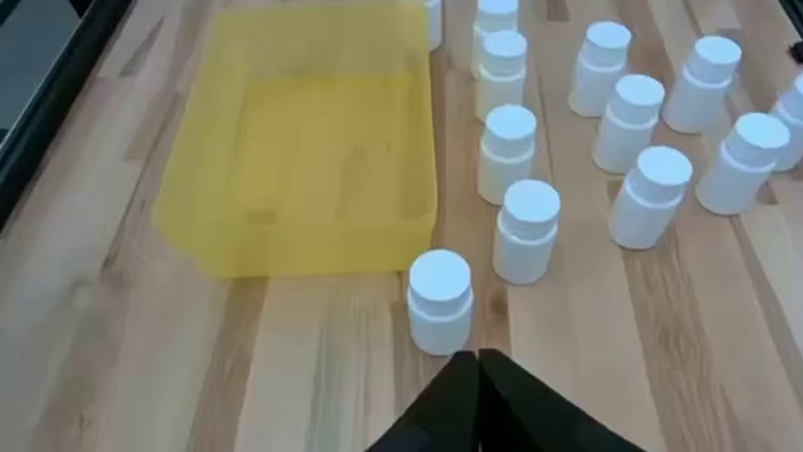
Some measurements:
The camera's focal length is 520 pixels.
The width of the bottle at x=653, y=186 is 38 mm.
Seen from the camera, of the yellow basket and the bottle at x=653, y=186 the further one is the yellow basket.
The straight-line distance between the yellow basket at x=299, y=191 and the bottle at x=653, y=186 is 270 mm.
